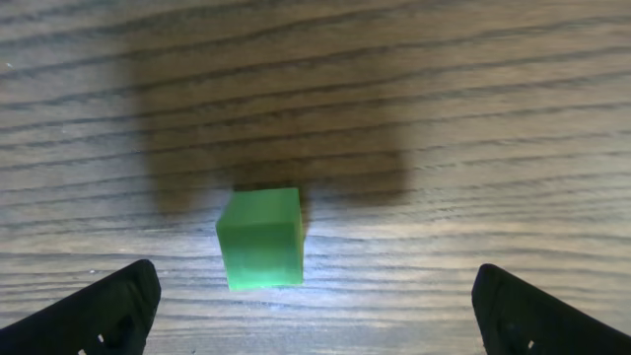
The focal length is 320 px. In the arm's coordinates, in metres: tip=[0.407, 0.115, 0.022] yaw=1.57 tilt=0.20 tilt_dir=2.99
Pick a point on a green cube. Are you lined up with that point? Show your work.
Green cube: pixel (261, 237)
Spot straight below the gripper: (313, 225)
Gap right in the picture: about -0.017 m
Gap up in the picture: about 0.009 m (measured in the arm's xy plane; from this camera angle, the point appears below the landing spot)
Picture right, in the arm's axes = (cos(yaw), sin(yaw)) = (cos(1.57), sin(1.57)) = (0.001, 1.000)
Picture up, in the arm's axes = (-sin(yaw), cos(yaw)) = (-1.000, 0.001)
Move = gap right * picture right + gap up * picture up = -0.017 * (0.001, 1.000) + 0.009 * (-1.000, 0.001) = (-0.009, -0.017) m
Goal = tip + move = (0.407, 0.115) + (-0.009, -0.017) = (0.398, 0.098) m
Distance to move = sqrt((-0.009)^2 + (-0.017)^2) = 0.019 m
Lined up (within 0.02 m)? 0.019 < 0.02, so yes
